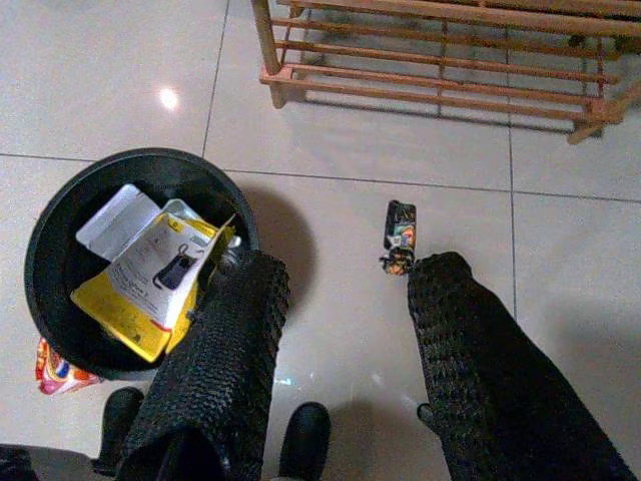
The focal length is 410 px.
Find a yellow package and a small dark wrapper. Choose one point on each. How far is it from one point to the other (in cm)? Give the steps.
Yellow package: at (160, 282), depth ≈ 48.2 cm
Small dark wrapper: at (399, 236), depth ≈ 66.0 cm
Gap in the image plane ≈ 32.4 cm
Depth gap = 66.0 − 48.2 = 17.8 cm
Total distance = √(gap in the image plane² + depth gap²) = √(32.4² + 17.8²) = 37.0 cm
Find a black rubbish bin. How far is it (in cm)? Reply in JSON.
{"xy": [60, 200], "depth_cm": 45.6}
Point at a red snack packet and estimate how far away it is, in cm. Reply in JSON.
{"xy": [56, 369], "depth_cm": 63.2}
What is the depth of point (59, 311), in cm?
46.2
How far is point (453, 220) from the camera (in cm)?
68.8
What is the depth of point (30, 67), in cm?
77.9
